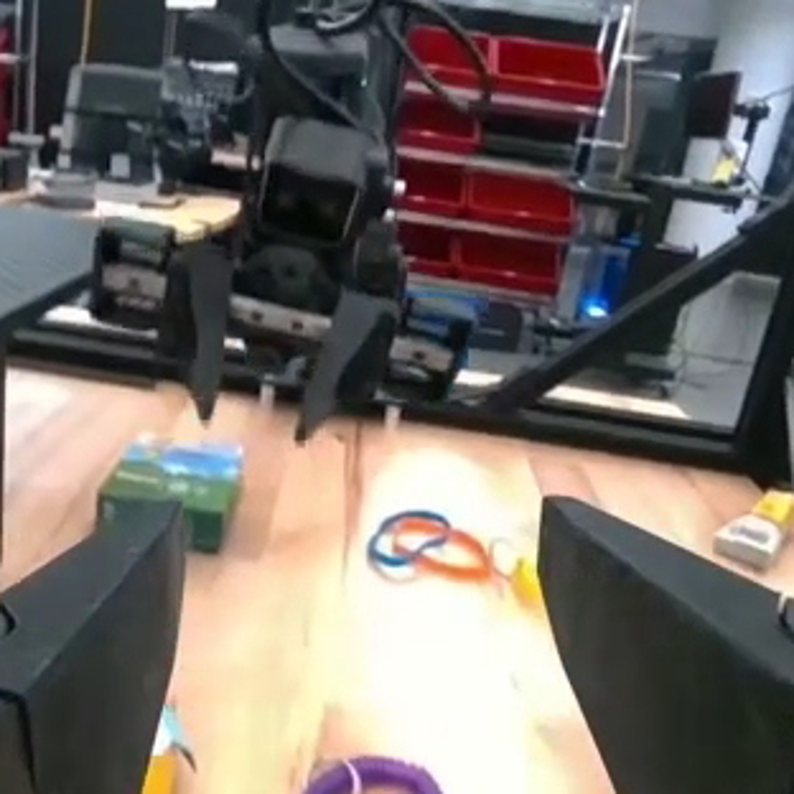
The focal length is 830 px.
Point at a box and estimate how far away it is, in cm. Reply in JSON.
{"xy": [187, 474], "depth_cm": 48.5}
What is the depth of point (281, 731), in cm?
33.9
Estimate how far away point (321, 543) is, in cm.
49.2
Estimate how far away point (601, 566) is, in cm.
8.8
